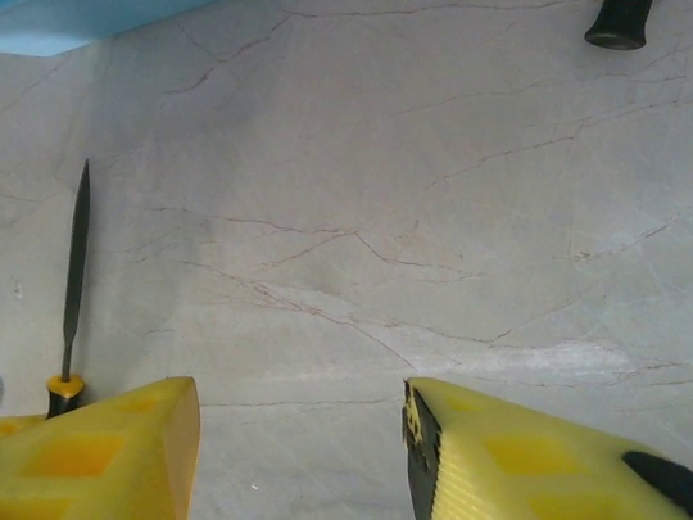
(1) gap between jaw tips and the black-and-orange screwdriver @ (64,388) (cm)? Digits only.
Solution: 20.7
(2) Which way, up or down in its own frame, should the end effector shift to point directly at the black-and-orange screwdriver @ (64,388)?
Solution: down
